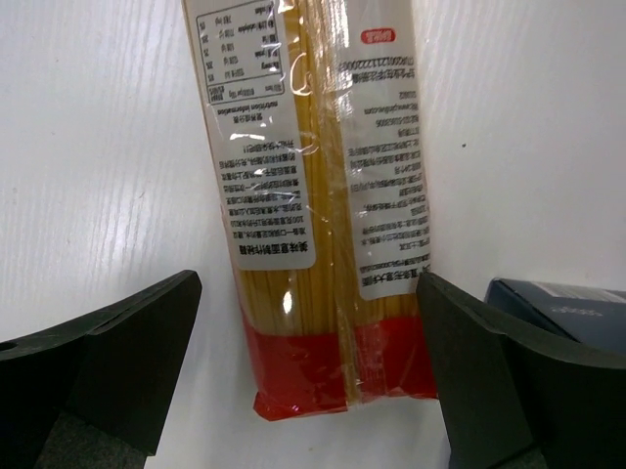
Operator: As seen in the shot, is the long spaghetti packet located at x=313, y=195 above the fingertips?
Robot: yes
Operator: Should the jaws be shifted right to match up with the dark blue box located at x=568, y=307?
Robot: yes
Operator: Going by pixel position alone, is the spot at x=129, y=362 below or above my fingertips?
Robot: below
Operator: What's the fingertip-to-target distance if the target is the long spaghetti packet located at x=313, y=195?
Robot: 34 mm
